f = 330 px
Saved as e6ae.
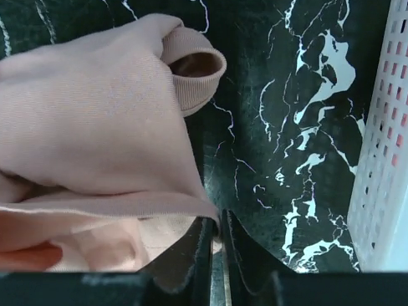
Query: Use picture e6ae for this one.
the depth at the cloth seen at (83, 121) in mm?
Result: 149
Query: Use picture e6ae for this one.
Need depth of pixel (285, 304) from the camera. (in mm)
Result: 38
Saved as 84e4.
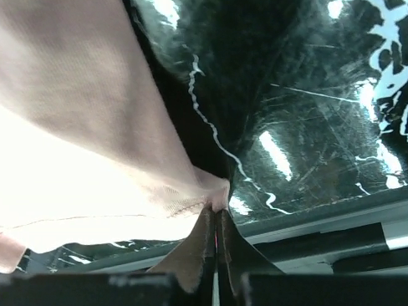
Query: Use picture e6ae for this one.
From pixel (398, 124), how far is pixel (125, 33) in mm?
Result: 139
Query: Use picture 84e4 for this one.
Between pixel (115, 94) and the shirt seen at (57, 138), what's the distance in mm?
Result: 23
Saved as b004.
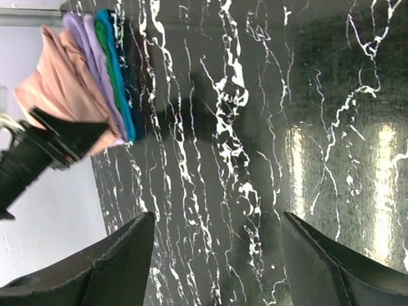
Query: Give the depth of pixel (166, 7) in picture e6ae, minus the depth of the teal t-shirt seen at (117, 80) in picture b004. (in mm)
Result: -381
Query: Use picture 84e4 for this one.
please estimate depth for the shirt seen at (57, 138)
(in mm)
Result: 99
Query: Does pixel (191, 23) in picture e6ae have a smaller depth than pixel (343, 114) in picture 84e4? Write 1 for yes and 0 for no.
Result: 0
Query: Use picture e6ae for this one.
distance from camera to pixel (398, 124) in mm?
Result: 160
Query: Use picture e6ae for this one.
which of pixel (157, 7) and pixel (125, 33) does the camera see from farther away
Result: pixel (157, 7)
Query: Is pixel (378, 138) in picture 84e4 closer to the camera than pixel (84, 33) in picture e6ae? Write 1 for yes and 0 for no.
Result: 1
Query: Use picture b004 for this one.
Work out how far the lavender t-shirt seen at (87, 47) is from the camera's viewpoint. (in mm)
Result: 569
